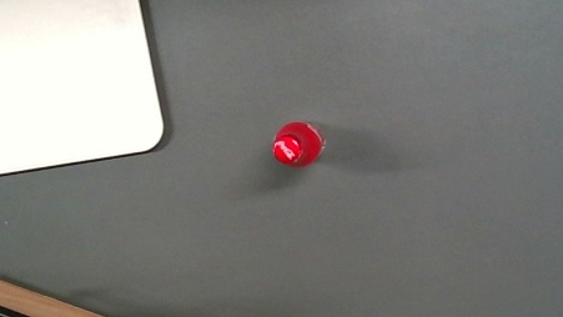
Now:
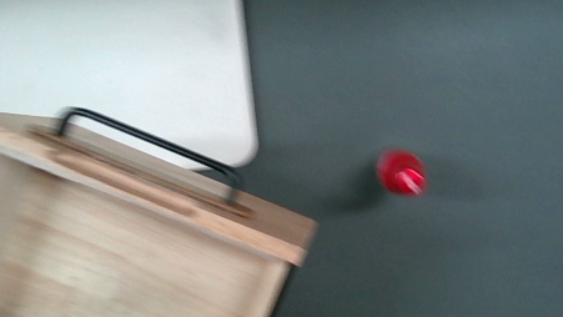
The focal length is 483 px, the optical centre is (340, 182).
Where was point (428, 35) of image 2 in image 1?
[333, 2]
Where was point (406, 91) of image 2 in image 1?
[315, 62]
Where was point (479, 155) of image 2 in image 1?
[398, 124]
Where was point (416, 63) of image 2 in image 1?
[323, 32]
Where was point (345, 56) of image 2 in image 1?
[249, 31]
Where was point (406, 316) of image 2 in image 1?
[335, 298]
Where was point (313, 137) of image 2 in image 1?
[224, 117]
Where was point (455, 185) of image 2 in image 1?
[374, 157]
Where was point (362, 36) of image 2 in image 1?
[265, 9]
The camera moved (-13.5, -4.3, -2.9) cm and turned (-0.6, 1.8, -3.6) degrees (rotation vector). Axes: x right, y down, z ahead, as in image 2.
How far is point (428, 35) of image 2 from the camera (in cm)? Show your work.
Match in image 1: (333, 2)
Lens distortion: small
Corrected for the turn = (333, 2) rotated by (0.6, -1.8, 3.6) degrees = (329, -4)
Disparity in x = 329 - 428 = -99 px
Pixels from centre = 329 - 340 = -11 px
Depth = (focal length · move right - pixels from centre · move ahead) / disparity = (483 · (-13.5) - (-11) · (-2.9)) / (-99) = (-6520.5 - 31.9) / (-99) = -6552.4 / (-99) = 66.2 cm
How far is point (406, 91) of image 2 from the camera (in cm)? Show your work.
Match in image 1: (315, 62)
Lens distortion: small
Corrected for the turn = (315, 62) rotated by (0.6, -1.8, 3.6) degrees = (307, 55)
Disparity in x = 307 - 406 = -99 px
Pixels from centre = 307 - 340 = -33 px
Depth = (focal length · move right - pixels from centre · move ahead) / disparity = (483 · (-13.5) - (-33) · (-2.9)) / (-99) = (-6520.5 - 95.7) / (-99) = -6616.2 / (-99) = 66.8 cm
